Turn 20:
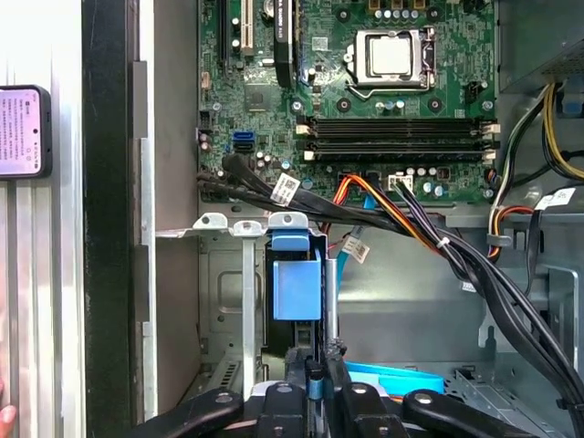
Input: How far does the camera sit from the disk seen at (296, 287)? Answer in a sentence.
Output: Its depth is about 160 mm.
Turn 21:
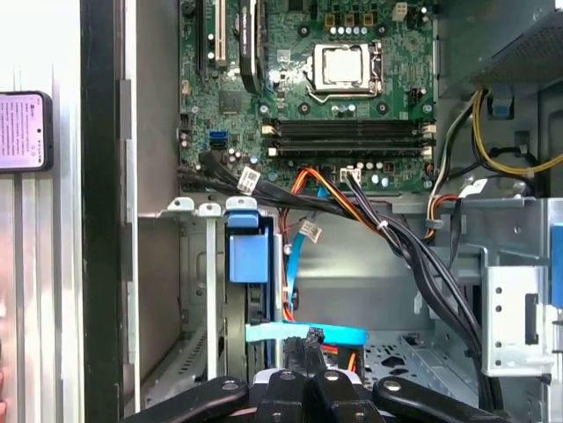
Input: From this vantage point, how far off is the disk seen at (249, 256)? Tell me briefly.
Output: 197 mm, roughly.
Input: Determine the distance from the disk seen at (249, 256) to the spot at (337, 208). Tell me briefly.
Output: roughly 112 mm
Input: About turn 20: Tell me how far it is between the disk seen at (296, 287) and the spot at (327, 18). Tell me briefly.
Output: Best guess: 246 mm.
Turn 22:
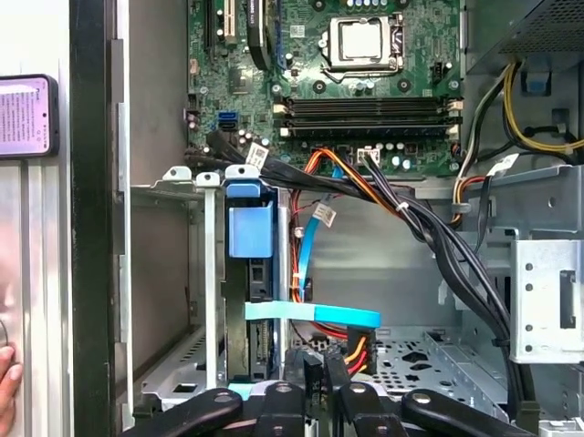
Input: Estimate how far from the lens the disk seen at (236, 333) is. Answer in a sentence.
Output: The depth is 194 mm.
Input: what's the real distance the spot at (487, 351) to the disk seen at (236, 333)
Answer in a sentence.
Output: I'd say 203 mm.
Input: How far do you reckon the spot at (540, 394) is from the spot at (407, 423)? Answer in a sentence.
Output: It's about 156 mm.
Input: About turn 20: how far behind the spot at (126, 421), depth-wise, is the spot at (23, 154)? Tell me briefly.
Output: About 163 mm.
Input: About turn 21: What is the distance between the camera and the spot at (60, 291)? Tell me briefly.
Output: Depth: 358 mm.
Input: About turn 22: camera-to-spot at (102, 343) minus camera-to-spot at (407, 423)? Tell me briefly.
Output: By about 75 mm.
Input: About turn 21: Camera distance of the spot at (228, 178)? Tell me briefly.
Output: Somewhere near 275 mm.
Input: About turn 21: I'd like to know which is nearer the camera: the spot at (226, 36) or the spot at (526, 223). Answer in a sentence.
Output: I'd say the spot at (526, 223).
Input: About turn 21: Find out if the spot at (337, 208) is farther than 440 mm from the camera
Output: No
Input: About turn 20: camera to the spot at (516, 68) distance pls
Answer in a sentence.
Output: It's roughly 284 mm from the lens.
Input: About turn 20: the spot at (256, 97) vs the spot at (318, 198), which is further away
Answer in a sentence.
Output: The more distant is the spot at (256, 97).
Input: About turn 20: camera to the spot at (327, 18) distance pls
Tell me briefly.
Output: Roughly 300 mm from the viewpoint.
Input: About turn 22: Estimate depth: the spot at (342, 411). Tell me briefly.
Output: Somewhere near 103 mm.
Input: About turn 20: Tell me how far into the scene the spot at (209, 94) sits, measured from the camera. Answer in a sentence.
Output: It's 300 mm away.
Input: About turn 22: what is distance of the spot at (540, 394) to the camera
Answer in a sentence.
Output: That's 204 mm.
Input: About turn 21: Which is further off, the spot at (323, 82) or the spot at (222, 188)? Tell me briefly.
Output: the spot at (323, 82)
